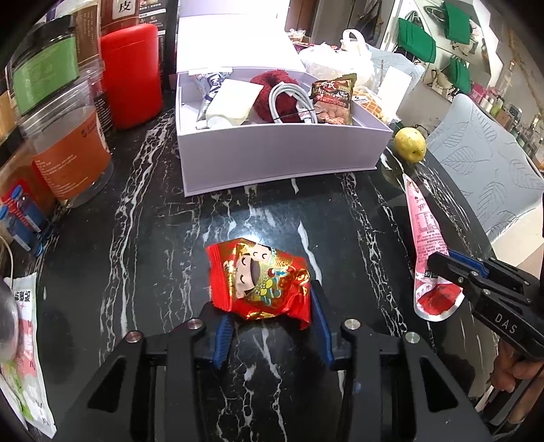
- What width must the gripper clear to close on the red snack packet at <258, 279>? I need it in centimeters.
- 5.4cm.
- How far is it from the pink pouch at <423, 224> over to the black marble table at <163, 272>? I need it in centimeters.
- 22.1cm.
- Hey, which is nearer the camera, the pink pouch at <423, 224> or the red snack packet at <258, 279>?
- The red snack packet.
